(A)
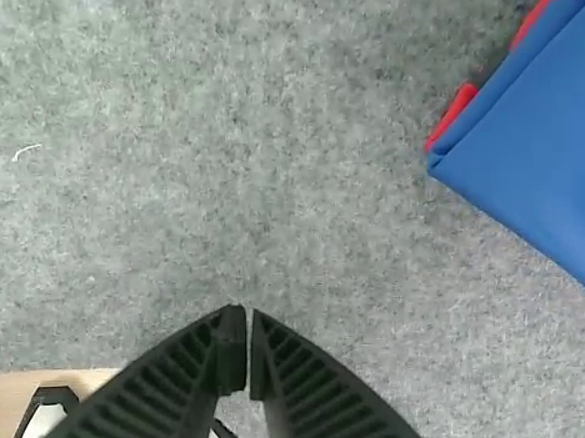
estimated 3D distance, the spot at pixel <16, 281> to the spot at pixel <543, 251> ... 20.2 centimeters
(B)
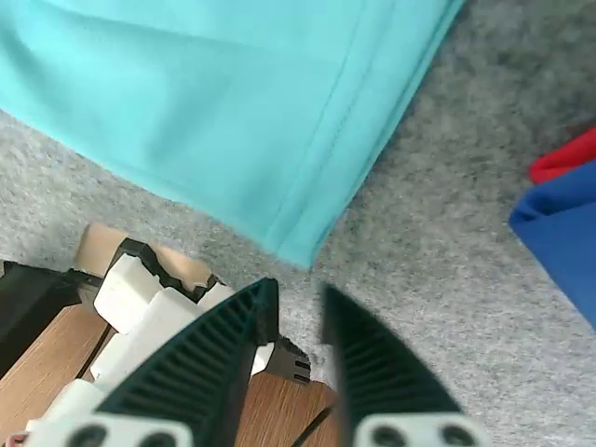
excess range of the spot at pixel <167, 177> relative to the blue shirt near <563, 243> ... 5.2 centimeters
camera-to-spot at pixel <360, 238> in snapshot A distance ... 22.8 centimeters
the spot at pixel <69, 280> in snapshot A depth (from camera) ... 22.8 centimeters
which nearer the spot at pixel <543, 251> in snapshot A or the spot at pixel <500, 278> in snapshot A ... the spot at pixel <543, 251> in snapshot A
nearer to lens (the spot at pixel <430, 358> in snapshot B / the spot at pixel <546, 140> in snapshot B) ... the spot at pixel <546, 140> in snapshot B
